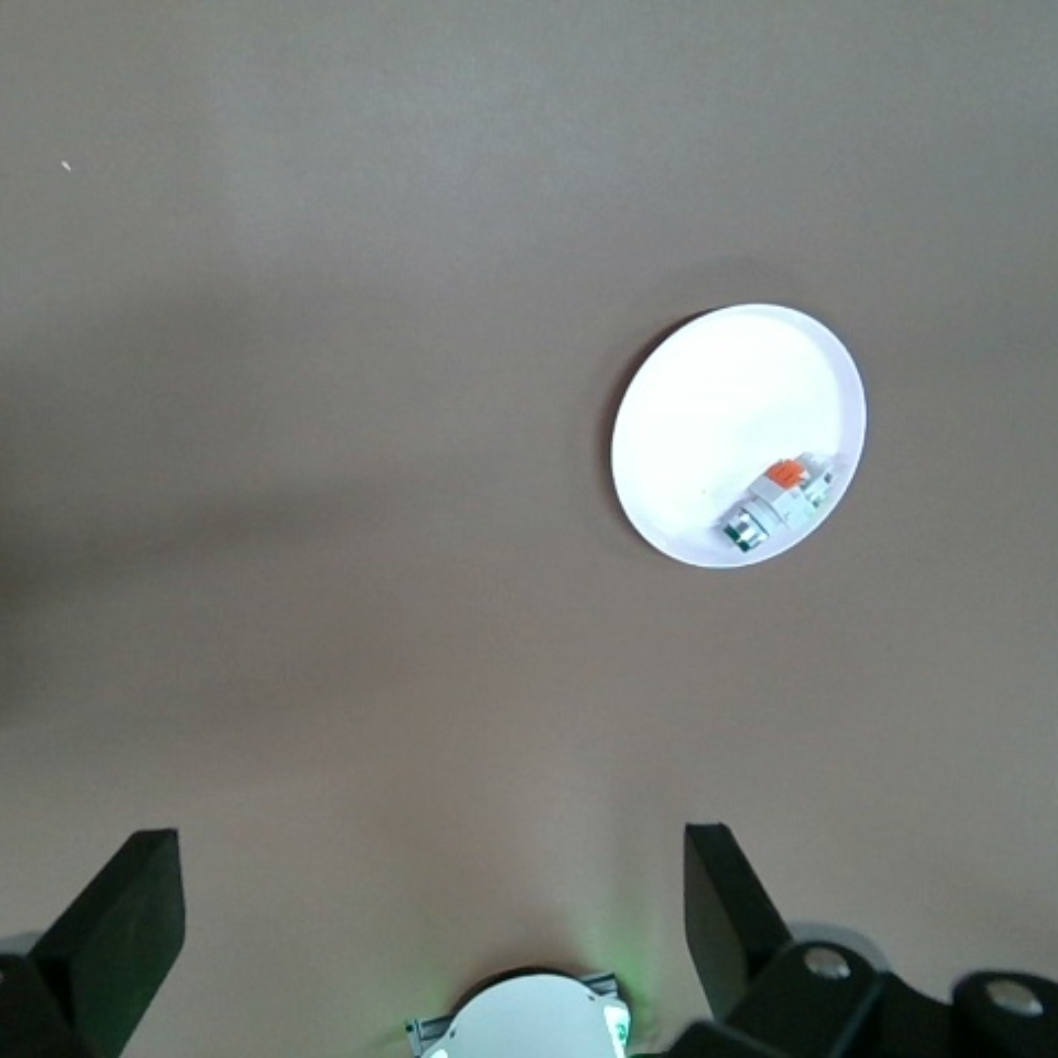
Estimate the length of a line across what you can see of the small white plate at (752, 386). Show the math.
True size ≈ 18.6 cm
Opposite edges: (641, 533), (836, 338)
Apparent size = sqrt((836 - 641)^2 + (533 - 338)^2) = 276 px
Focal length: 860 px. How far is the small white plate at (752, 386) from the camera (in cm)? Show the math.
Distance = focal length * true size / apparent size = 860 * 18.6 / 276 = 58.0 cm
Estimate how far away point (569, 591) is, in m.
0.617
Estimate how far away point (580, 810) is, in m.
0.687
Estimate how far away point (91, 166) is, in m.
0.472
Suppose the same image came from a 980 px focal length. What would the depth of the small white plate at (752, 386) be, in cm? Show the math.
Distance = focal length * true size / apparent size = 980 * 18.6 / 276 = 66.0 cm
